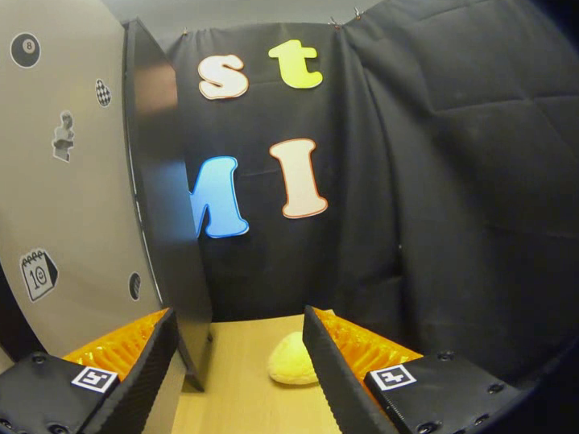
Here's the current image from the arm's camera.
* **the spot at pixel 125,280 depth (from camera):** 29.3 centimeters
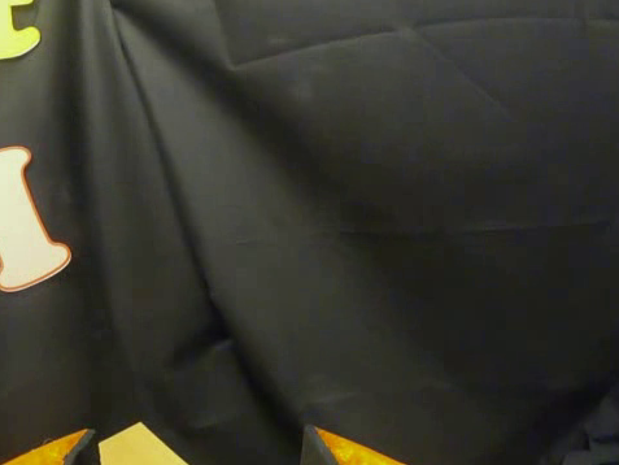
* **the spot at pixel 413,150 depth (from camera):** 67.2 centimeters
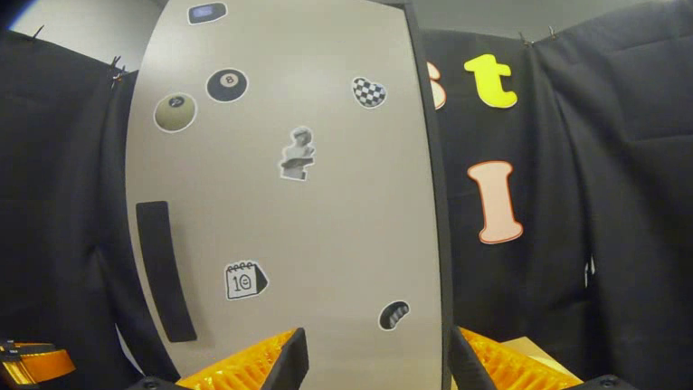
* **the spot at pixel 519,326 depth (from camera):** 83.9 centimeters
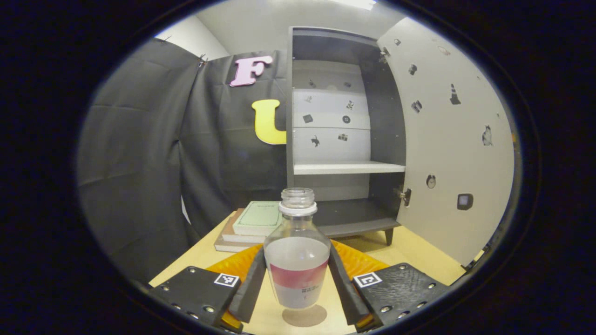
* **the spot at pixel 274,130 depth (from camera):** 86.5 centimeters
